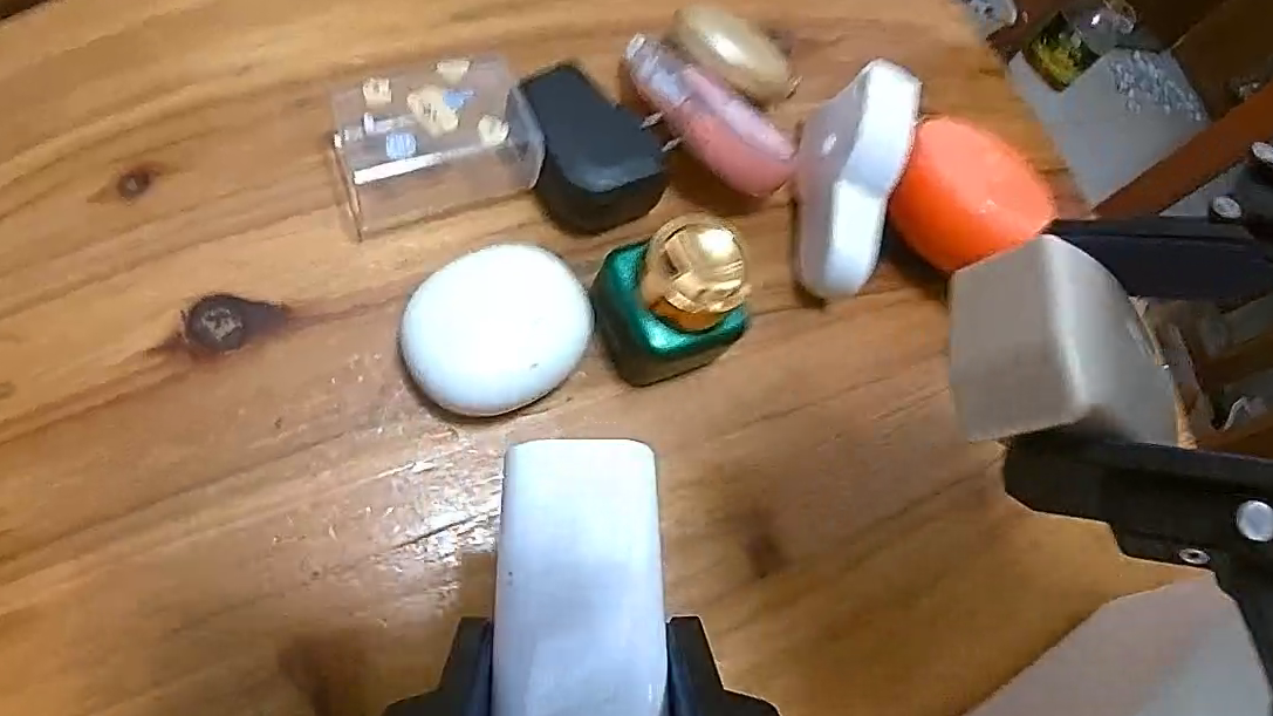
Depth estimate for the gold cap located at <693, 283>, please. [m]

0.183 m.

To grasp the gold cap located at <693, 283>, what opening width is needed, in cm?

2.8 cm.

